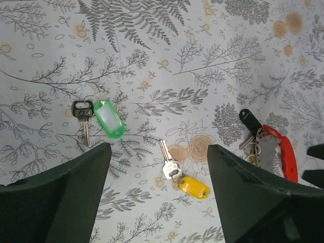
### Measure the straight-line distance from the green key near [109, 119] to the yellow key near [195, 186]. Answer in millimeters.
144 millimeters.

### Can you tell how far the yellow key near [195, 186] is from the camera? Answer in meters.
0.266 meters.

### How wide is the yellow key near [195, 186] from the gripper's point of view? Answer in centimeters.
2.2 centimeters.

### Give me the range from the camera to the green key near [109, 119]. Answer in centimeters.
23.3 centimeters.

